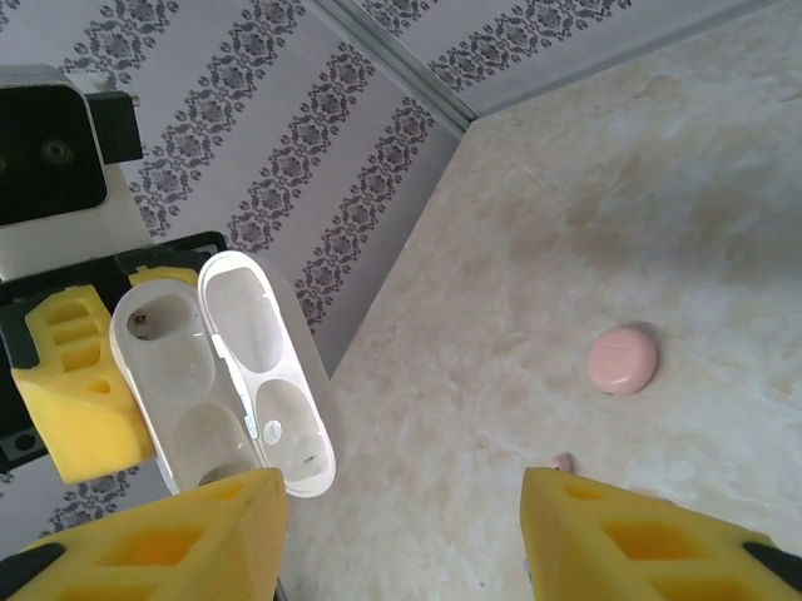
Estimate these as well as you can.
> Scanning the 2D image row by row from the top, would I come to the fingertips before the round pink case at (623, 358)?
No.
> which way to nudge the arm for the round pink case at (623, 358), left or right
I'm going with right.
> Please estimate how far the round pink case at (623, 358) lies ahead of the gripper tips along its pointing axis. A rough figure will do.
It's 22 cm.
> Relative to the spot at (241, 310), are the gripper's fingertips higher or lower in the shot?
In the shot, the gripper's fingertips appear lower than the spot at (241, 310).
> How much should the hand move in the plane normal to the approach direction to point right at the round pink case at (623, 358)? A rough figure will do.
It's 15 cm right and 11 cm down.
